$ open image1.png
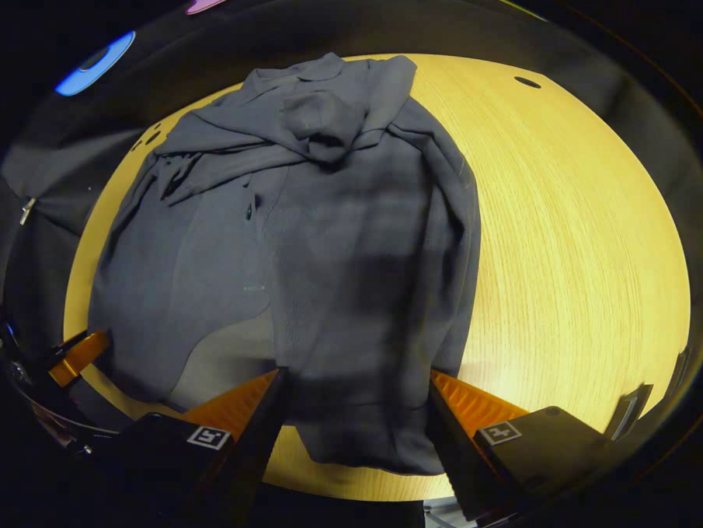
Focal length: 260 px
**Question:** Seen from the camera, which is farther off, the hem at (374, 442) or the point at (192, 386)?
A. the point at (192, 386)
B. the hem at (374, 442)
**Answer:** A.

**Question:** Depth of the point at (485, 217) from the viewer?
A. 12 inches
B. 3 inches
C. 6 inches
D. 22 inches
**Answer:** C.

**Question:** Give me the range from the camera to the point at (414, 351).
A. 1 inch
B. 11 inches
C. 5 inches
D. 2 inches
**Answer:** C.

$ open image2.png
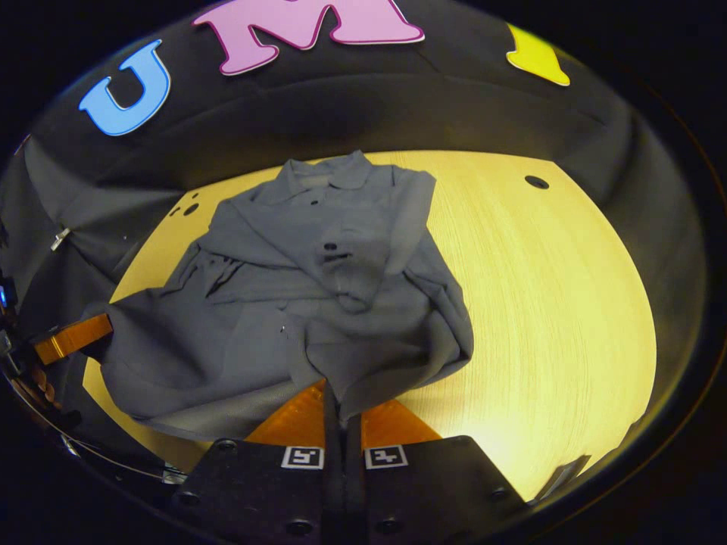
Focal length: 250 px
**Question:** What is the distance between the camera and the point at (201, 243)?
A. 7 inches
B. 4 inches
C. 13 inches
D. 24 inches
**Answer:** C.

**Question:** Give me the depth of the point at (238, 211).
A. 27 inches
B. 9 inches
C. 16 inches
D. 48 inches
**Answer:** C.

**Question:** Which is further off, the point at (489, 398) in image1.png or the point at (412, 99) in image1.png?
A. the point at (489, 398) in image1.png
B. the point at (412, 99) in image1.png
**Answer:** B.

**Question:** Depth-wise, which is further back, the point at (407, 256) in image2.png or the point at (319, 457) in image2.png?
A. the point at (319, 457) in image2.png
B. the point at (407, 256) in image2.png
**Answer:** B.

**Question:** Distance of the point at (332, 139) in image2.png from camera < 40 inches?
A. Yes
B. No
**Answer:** A.

